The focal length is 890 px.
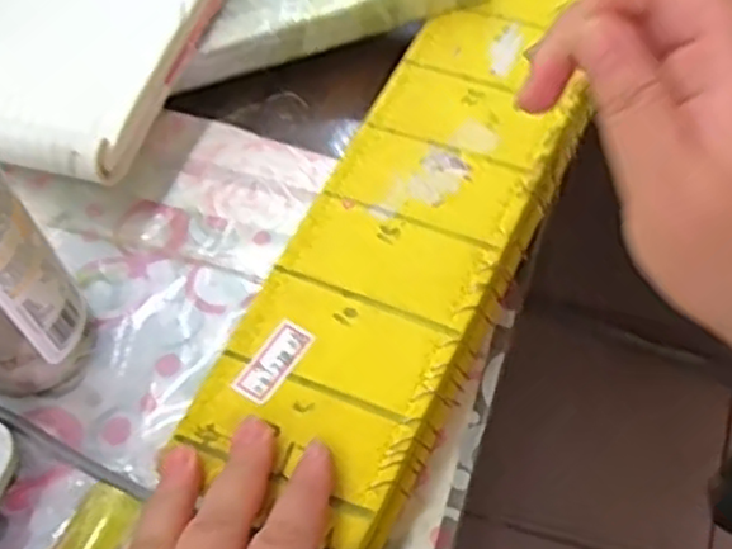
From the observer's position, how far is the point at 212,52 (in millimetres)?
414

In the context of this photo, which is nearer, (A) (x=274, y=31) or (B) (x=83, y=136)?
(B) (x=83, y=136)

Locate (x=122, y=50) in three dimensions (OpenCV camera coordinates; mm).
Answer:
(-106, -98, 404)

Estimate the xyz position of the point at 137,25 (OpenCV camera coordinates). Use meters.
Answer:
(-0.101, -0.109, 0.409)

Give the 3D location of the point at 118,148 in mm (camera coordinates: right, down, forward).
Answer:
(-102, -51, 379)

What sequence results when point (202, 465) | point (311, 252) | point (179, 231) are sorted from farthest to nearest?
point (179, 231) > point (311, 252) > point (202, 465)

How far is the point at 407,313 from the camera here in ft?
1.114

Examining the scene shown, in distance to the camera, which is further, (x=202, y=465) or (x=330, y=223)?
(x=330, y=223)

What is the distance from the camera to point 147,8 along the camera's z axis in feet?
1.355

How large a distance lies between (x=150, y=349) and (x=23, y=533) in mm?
86

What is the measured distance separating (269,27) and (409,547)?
0.239m

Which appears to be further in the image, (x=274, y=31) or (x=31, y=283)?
(x=274, y=31)

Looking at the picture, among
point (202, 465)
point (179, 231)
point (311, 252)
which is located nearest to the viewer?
point (202, 465)

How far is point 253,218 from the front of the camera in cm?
40.1

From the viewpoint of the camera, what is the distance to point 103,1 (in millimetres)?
422

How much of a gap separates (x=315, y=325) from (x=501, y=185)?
0.323ft

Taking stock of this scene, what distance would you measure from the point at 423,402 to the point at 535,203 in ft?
0.330

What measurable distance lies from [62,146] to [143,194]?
0.150 feet

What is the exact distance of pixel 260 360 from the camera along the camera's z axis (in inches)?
13.12

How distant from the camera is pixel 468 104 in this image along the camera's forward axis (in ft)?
1.294

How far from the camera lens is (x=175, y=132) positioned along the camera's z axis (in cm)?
43.0

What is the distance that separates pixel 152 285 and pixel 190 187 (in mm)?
54

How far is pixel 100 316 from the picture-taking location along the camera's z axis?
1.238ft
